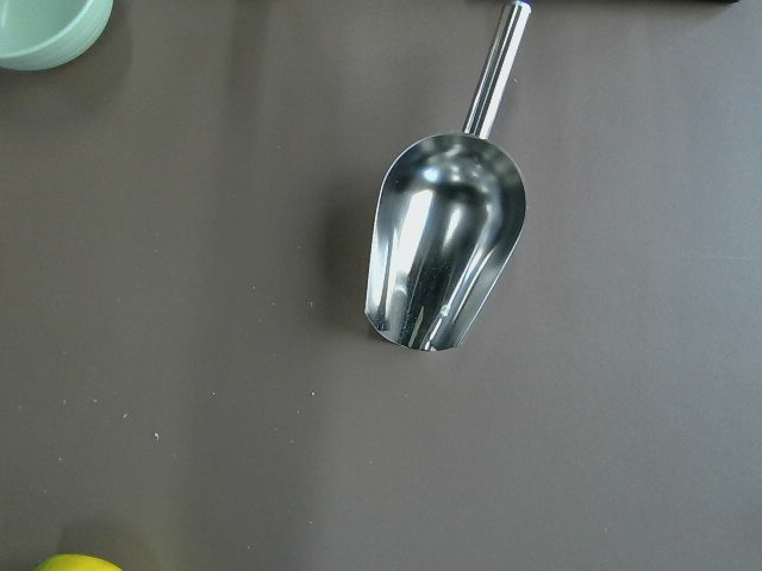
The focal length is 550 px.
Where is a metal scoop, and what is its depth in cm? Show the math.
Pixel: (450, 208)
Opposite edges: (396, 160), (522, 186)
Apparent size = √((522 - 396)² + (186 - 160)²) = 129 px
True size ≈ 8.4 cm
Distance from the camera = focal length × true size / apparent size = 550 × 8.4 / 129 = 35.8 cm
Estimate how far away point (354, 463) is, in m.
0.380
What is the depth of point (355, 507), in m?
0.376
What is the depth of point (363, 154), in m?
0.407
